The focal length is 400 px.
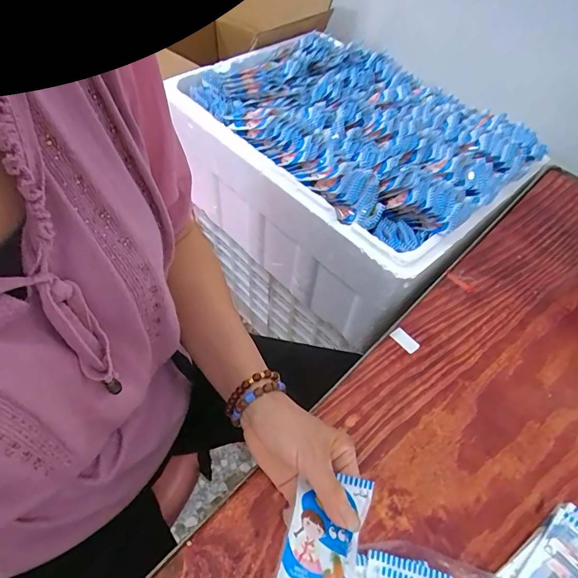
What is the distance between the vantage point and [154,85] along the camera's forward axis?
0.275 meters

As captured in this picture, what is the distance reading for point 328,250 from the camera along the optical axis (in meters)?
0.567

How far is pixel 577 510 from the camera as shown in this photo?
35.1cm

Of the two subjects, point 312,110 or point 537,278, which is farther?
point 312,110

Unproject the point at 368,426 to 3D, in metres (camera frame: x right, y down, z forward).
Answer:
(0.081, 0.140, 0.406)

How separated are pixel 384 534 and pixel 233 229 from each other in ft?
1.854

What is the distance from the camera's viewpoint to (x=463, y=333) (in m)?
0.474

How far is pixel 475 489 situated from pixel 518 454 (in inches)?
2.45

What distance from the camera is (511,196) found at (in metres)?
0.582

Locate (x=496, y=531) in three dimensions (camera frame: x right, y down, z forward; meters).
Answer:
(0.184, 0.216, 0.356)

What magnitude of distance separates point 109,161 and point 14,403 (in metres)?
0.145

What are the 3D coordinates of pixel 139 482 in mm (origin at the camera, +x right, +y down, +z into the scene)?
(-157, 203, 419)

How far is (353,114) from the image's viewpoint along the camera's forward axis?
65.3 cm

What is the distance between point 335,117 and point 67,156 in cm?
51.8

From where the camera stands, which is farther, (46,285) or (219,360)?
(219,360)

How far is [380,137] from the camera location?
0.627 m

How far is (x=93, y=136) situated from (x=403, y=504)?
1.265 ft

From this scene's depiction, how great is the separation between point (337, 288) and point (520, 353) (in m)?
0.250

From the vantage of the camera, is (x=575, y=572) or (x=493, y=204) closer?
(x=575, y=572)

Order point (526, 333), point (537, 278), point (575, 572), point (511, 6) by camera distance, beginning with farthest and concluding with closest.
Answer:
point (511, 6), point (537, 278), point (526, 333), point (575, 572)

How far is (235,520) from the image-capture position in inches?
14.04

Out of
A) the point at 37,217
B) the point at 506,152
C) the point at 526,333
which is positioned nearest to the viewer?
the point at 37,217

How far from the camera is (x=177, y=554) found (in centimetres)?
33.9
